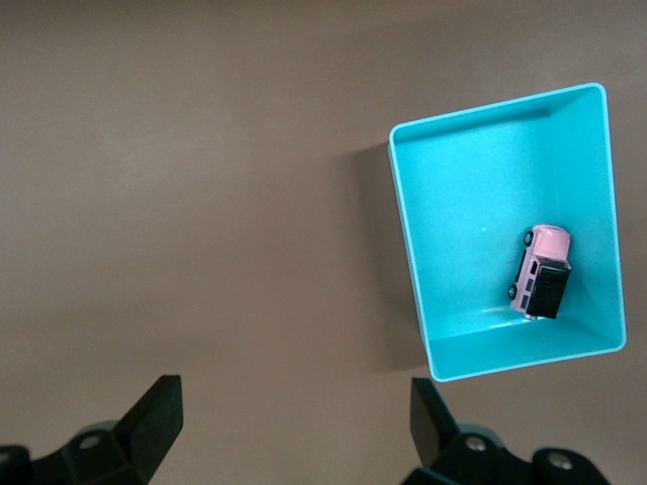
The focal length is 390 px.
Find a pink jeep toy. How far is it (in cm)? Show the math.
Location: (536, 293)
Endpoints: (528, 318), (555, 226)
Apparent size = √((555 - 528)² + (318 - 226)²) = 96 px
Physical size ≈ 13.0 cm
Depth = focal length × physical size / apparent size = 390 × 13.0 / 96 = 52.8 cm
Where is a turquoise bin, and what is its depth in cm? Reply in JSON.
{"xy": [488, 172], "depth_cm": 54.4}
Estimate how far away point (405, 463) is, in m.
0.623
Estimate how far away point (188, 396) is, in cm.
61.5
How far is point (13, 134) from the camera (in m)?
0.556
